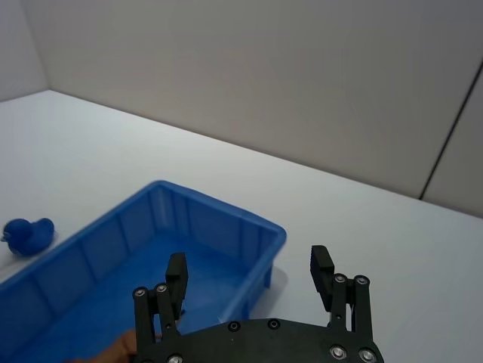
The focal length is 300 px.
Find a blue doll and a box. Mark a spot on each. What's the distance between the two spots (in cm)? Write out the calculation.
Blue doll: at (26, 236), depth ≈ 34.1 cm
Box: at (218, 218), depth ≈ 33.5 cm
Difference in the image plane ≈ 22.5 cm
Depth difference = 34.1 − 33.5 = 0.6 cm
Straight-line distance = √(difference in the image plane² + depth difference²) = √(22.5² + 0.6²) = 22.5 cm
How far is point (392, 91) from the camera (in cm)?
41.4
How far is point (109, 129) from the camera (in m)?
0.639
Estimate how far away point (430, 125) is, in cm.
40.9
